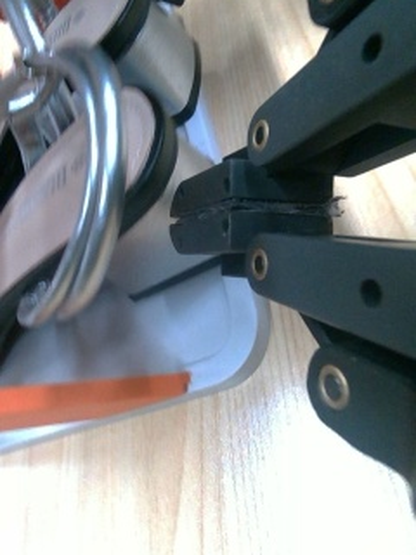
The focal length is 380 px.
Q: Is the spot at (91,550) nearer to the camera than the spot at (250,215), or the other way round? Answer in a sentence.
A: Pretty sure it's the spot at (250,215).
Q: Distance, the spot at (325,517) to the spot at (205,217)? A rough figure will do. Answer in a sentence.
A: It's about 0.09 m.
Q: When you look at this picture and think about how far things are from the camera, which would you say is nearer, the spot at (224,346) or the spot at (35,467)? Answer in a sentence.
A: That's the spot at (224,346).
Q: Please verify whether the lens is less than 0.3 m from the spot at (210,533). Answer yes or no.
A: yes
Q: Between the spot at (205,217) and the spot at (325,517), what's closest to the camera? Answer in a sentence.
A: Pretty sure it's the spot at (205,217).
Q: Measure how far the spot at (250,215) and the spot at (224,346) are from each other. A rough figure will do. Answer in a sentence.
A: My estimate is 0.07 m.
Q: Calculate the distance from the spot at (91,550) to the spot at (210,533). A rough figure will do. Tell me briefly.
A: About 0.05 m.
